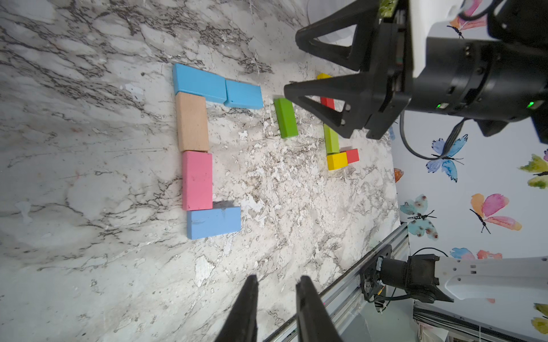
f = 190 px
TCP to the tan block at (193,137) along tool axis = 14.6 cm
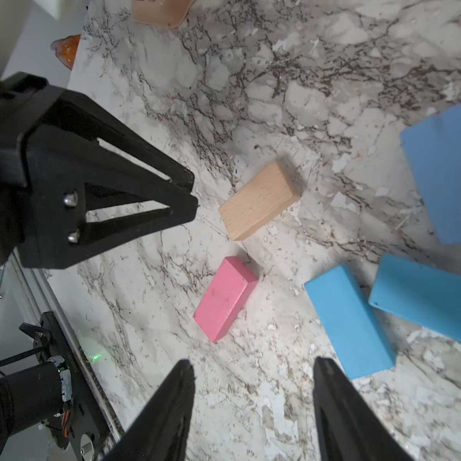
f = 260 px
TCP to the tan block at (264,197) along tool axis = 11.4 cm
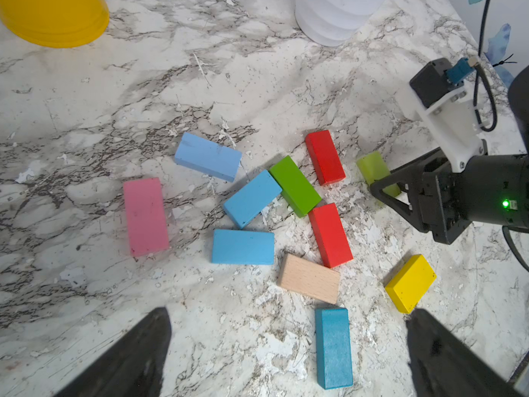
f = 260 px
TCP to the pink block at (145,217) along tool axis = 11.7 cm
